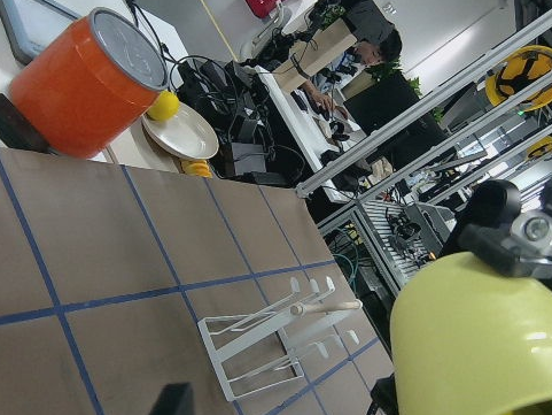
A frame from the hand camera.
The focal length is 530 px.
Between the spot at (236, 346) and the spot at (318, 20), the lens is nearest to the spot at (236, 346).
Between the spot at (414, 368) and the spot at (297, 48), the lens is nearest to the spot at (414, 368).
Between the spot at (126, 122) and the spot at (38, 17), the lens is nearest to the spot at (126, 122).
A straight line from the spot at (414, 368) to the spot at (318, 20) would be 2.256 m long.
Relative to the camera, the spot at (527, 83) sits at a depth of 1.922 m.
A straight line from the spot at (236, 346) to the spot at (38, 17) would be 0.757 m long.
